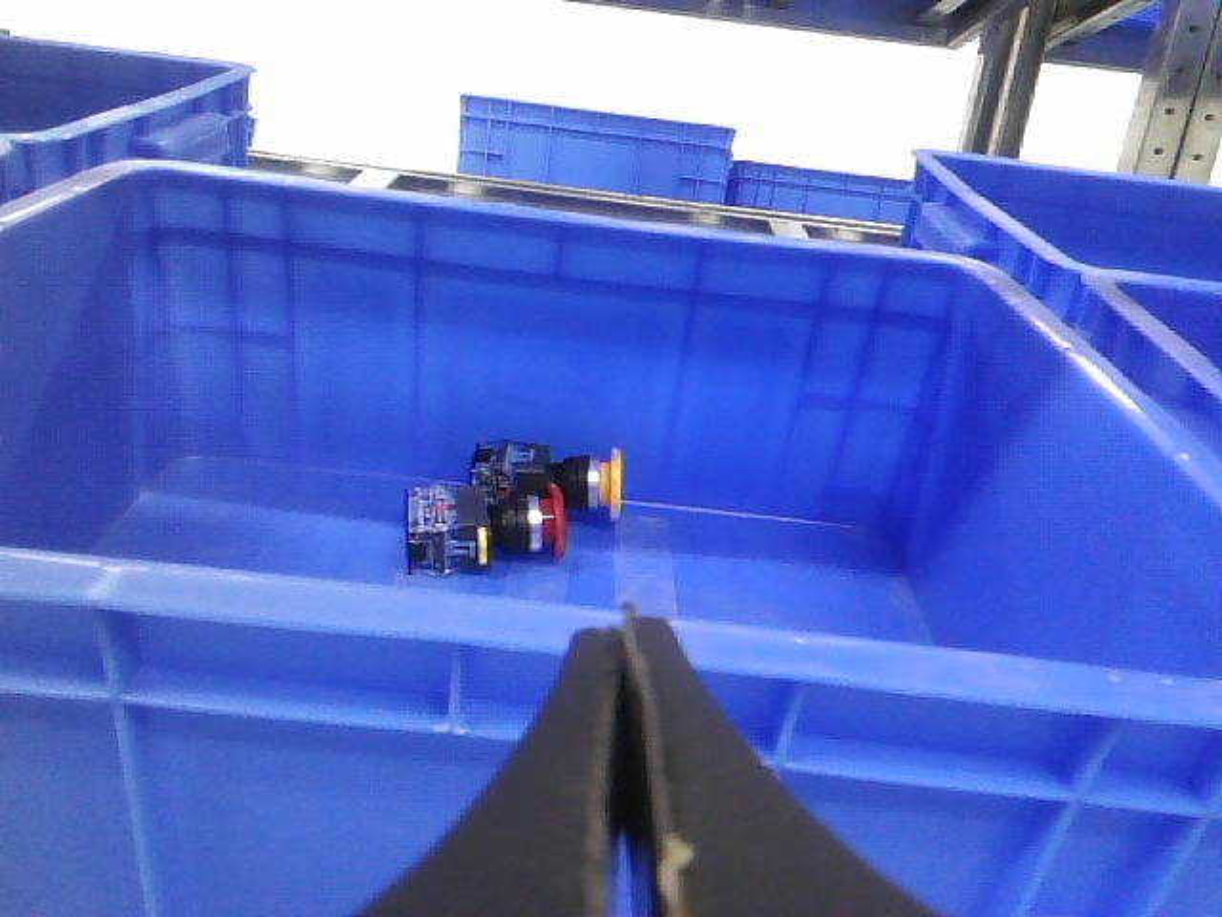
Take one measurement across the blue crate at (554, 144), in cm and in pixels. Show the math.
True span ≈ 42.4 cm
Edge pixels: (460, 133), (727, 166)
Span in pixels = sqrt((727 - 460)^2 + (166 - 133)^2) = 269 px
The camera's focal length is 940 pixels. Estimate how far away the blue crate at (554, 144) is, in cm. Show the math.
Distance = focal length * true span / span in pixels = 940 * 42.4 / 269 = 148.2 cm
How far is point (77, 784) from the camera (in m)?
0.211
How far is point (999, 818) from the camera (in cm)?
21.0
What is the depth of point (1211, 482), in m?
0.280
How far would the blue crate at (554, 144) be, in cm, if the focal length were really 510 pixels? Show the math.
Distance = focal length * true span / span in pixels = 510 * 42.4 / 269 = 80.4 cm
